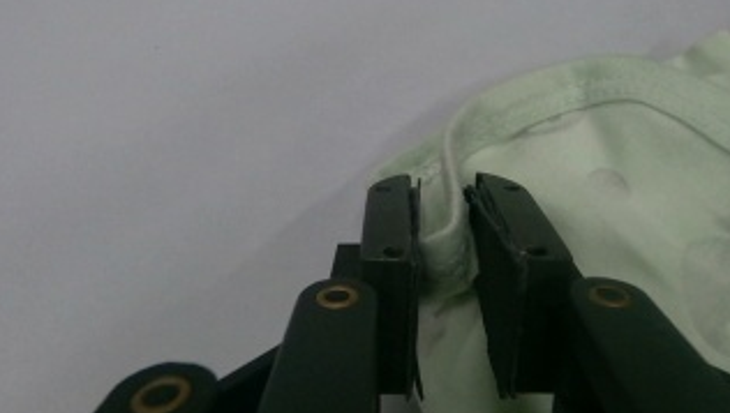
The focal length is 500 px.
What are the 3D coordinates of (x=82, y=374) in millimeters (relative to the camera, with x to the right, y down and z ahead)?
(-57, 34, 105)

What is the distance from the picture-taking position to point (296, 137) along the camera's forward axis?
125 millimetres

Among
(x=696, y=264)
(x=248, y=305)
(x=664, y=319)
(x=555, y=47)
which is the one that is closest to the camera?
(x=664, y=319)

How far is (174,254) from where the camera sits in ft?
0.376

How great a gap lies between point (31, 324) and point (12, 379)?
1.1 centimetres

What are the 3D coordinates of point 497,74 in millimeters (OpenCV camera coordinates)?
(35, -35, 130)

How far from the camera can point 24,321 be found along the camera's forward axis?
0.110 meters

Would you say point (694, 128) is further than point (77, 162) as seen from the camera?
No

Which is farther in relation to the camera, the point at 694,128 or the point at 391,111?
the point at 391,111

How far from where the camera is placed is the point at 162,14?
5.74 inches

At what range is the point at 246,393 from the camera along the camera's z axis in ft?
0.210

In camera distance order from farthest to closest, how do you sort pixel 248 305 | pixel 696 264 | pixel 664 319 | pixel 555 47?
pixel 555 47, pixel 248 305, pixel 696 264, pixel 664 319

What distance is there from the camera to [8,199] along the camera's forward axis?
0.404 feet

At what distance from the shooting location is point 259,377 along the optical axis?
0.065 m

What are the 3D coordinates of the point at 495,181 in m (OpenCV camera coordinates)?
(0.023, -0.005, 0.088)

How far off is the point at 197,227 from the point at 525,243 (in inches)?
3.01

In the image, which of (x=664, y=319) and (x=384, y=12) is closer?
(x=664, y=319)

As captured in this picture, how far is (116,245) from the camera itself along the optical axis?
11.6 centimetres

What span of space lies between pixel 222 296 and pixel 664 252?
87 millimetres

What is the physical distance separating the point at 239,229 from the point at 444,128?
0.170ft

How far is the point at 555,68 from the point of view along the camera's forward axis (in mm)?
101

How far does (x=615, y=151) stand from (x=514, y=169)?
2.0 centimetres

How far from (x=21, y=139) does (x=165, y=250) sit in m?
0.052
